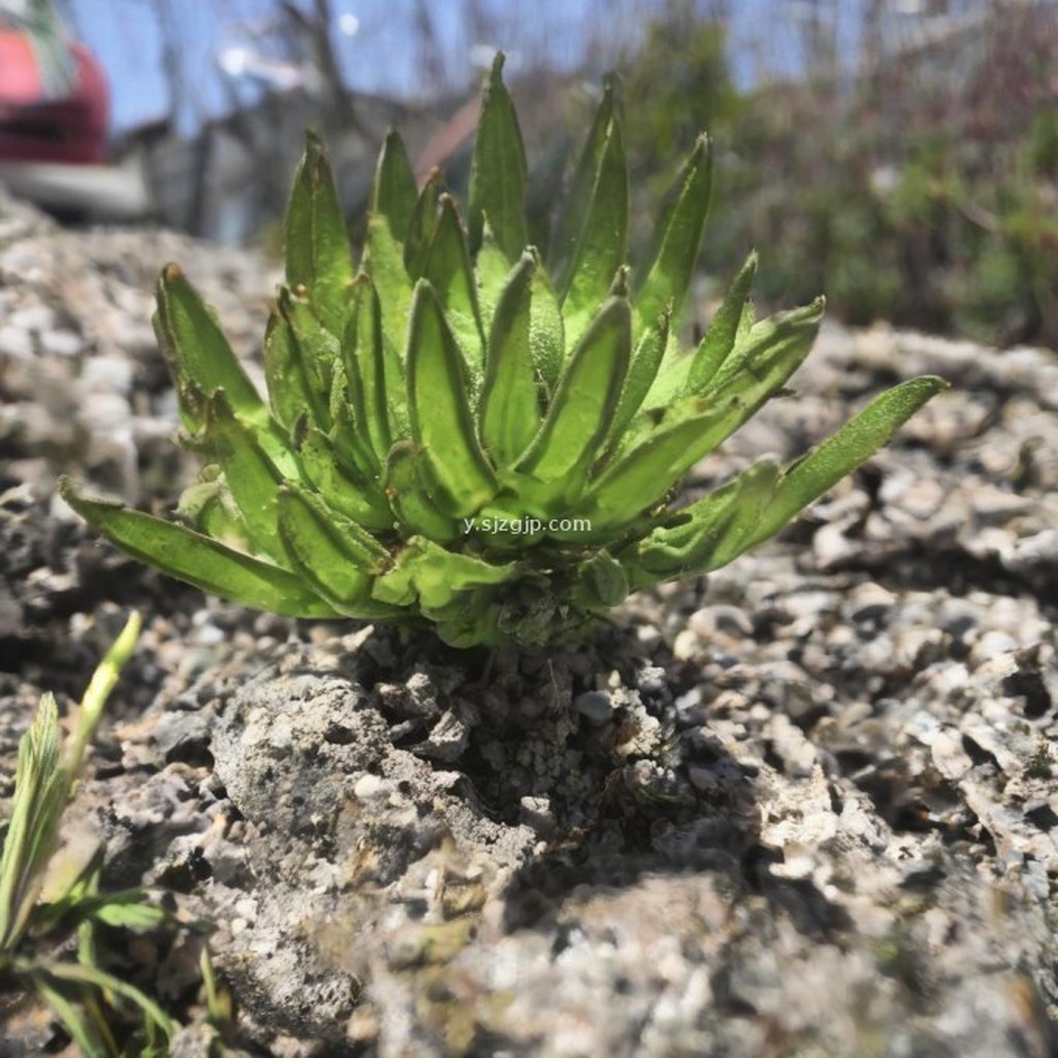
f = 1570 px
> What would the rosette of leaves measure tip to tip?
About 8.9cm.
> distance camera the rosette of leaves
About 15.5cm.
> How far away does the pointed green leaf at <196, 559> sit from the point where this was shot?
About 15.4cm.
